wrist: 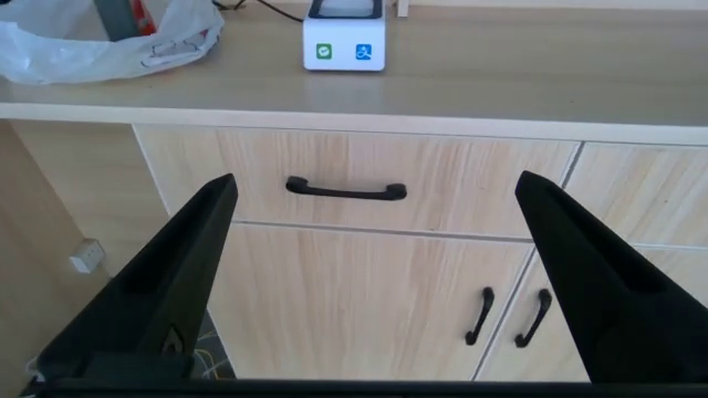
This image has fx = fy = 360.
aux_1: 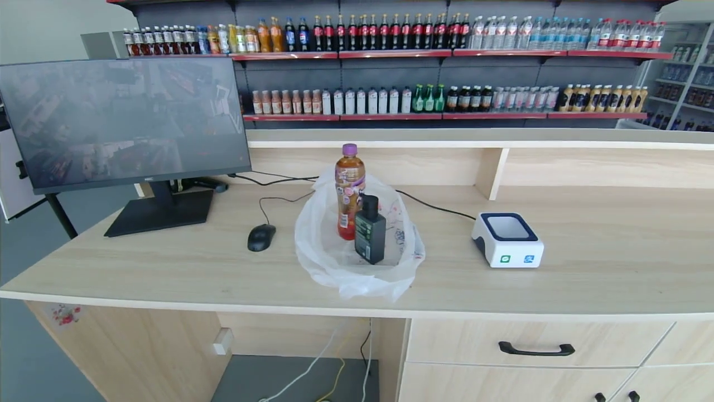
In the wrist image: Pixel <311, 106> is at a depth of 361 millimetres.
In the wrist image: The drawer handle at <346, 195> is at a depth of 376 millimetres.
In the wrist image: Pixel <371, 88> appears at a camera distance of 397 millimetres.
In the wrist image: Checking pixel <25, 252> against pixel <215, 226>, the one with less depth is pixel <215, 226>.
